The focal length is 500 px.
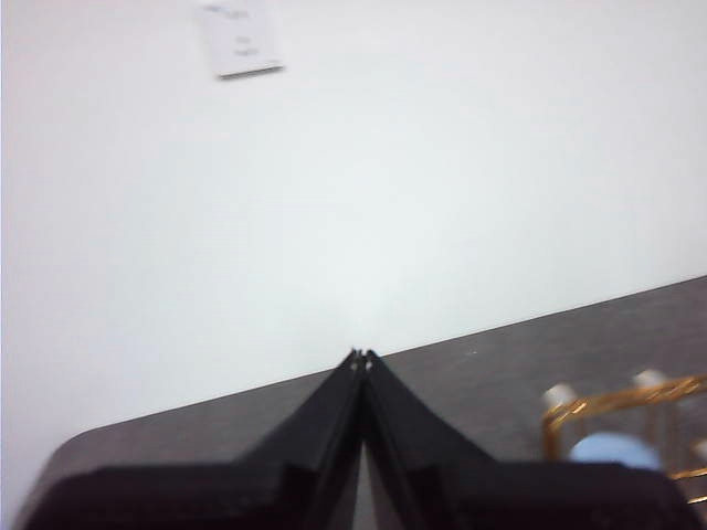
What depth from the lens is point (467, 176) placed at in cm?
76.6

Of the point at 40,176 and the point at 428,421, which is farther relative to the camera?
the point at 40,176

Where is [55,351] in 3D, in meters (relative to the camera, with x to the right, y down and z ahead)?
(-0.439, 0.123, 0.724)

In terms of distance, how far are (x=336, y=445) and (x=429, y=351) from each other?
29.41 inches

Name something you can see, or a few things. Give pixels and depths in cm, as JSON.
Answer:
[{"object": "white wall plate", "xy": [241, 41], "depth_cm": 65.9}]

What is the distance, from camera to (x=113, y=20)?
2.052 feet

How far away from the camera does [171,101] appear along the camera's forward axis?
26.10 inches

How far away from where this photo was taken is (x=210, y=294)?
74.4cm

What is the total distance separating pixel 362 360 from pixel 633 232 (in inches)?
34.35

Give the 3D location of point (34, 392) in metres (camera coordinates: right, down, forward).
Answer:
(-0.478, 0.185, 0.736)

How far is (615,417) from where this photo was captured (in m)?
0.62

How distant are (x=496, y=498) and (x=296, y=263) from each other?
713mm

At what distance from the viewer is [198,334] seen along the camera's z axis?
758mm

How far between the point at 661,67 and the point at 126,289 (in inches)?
34.17

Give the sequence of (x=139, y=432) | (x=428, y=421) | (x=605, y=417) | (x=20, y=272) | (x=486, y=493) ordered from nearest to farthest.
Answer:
(x=486, y=493), (x=428, y=421), (x=605, y=417), (x=20, y=272), (x=139, y=432)

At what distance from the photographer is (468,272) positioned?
817 millimetres

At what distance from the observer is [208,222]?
714mm

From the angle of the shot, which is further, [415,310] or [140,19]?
[415,310]
